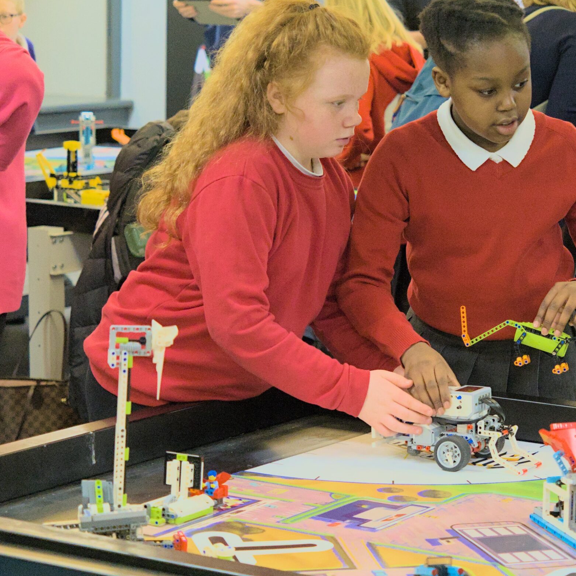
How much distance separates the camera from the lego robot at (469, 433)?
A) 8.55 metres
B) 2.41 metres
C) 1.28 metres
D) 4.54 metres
B

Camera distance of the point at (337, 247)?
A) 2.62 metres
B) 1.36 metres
A

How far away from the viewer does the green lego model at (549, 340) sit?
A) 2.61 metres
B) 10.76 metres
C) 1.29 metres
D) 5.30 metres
A

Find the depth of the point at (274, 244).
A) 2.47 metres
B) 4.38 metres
A

